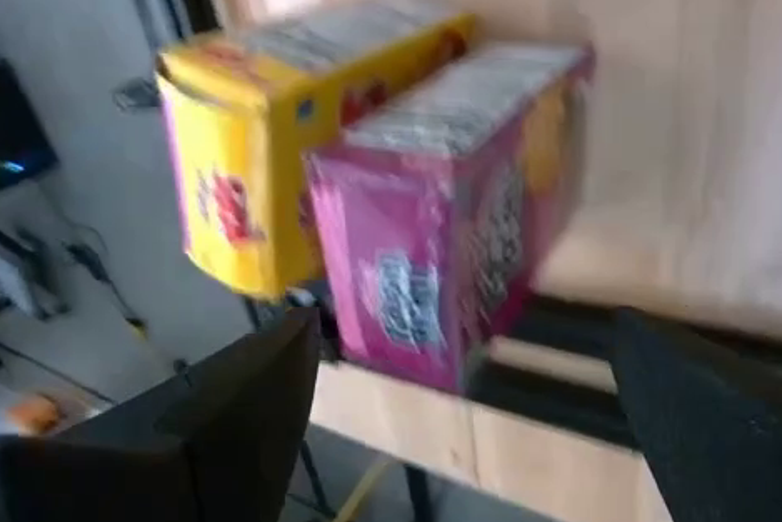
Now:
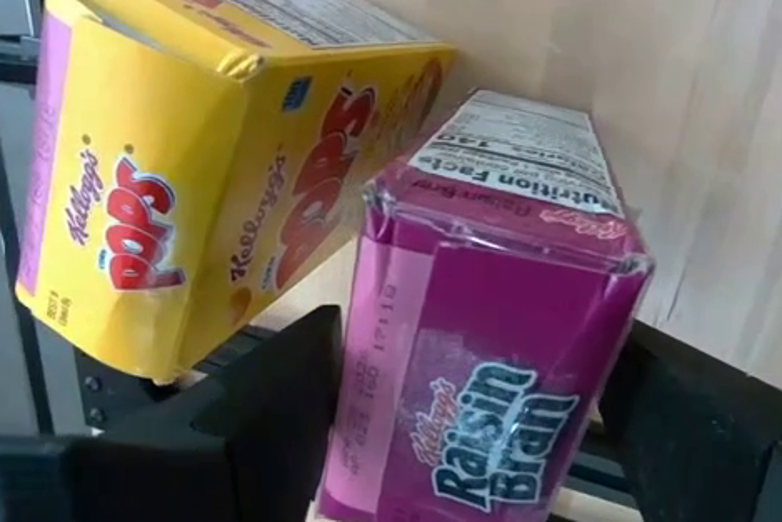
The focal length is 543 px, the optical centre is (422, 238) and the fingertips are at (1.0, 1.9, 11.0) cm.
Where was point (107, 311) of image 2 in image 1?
[231, 258]
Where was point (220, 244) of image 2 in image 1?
[284, 208]
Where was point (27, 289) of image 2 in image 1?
[191, 252]
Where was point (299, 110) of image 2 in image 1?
[312, 117]
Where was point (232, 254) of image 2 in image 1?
[297, 212]
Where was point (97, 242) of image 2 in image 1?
[215, 220]
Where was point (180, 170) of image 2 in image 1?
[243, 171]
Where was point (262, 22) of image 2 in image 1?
[281, 62]
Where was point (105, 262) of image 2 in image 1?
[221, 230]
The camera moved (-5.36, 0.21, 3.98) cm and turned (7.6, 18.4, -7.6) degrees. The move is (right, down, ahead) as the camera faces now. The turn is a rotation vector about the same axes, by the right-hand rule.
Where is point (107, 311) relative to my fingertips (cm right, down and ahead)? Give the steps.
Match in image 1: (231, 258)
Lens distortion: small
With the camera's turn undone = (231, 258) rotated by (-7.6, -18.4, 7.6) degrees = (-9, 298)
Parallax in x = -9 - 107 = -116 px
Pixels from centre = -9 - 422 = -431 px
Depth = (focal length * move right - pixels from centre * move ahead) / parallax = (543 * (-5.36) - (-431) * 3.98) / (-116) = (-2910.48 - (-1715.38)) / (-116) = -1195.1 / (-116) = 10.3 cm
Right of the camera = (x - centre x) * depth / focal length = (107 - 422) * 10.3 / 543 = -6.0 cm
Down from the camera = (y - centre y) * depth / focal length = (311 - 238) * 10.3 / 543 = 1.4 cm
From the fingertips = (right, down, depth) - fingertips = (-6.0, 1.4, 10.3) - (1.0, 1.9, 11.0) = (-7.0, -0.5, -0.7) cm
Would closing now pinch that exact spot? no
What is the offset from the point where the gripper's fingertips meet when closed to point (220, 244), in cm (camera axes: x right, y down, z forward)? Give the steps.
Match in image 1: (284, 208)
Lens distortion: small
With the camera's turn undone = (284, 208) rotated by (-7.6, -18.4, 7.6) degrees = (76, 248)
Parallax in x = 76 - 220 = -144 px
Pixels from centre = 76 - 422 = -346 px
Depth = (focal length * move right - pixels from centre * move ahead) / parallax = (543 * (-5.36) - (-346) * 3.98) / (-144) = (-2910.48 - (-1377.08)) / (-144) = -1533.4 / (-144) = 10.6 cm
Right of the camera = (x - centre x) * depth / focal length = (220 - 422) * 10.6 / 543 = -3.9 cm
Down from the camera = (y - centre y) * depth / focal length = (244 - 238) * 10.6 / 543 = 0.1 cm
From the fingertips = (right, down, depth) - fingertips = (-3.9, 0.1, 10.6) - (1.0, 1.9, 11.0) = (-4.9, -1.8, -0.4) cm
Would closing now pinch that exact spot? no
